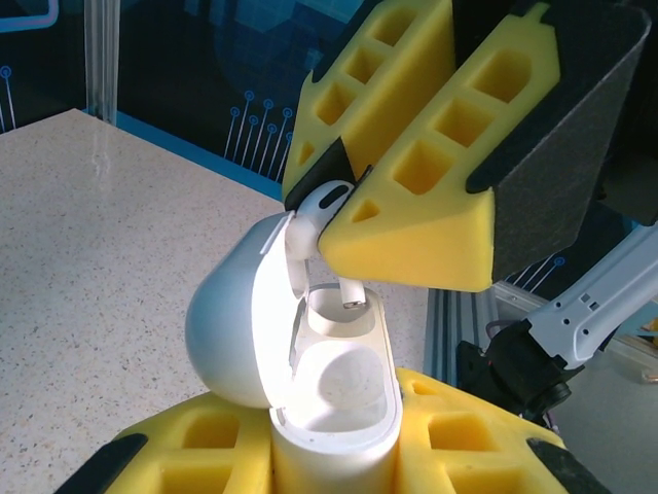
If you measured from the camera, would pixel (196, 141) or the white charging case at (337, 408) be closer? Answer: Pretty sure it's the white charging case at (337, 408).
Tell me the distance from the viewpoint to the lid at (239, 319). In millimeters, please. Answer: Somewhere near 63 mm.
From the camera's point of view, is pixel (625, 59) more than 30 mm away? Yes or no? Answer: Yes
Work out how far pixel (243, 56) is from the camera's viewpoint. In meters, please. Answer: Approximately 0.664 m.
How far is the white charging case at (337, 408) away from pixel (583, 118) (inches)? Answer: Looks like 2.6 in.
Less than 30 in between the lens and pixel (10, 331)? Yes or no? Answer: Yes
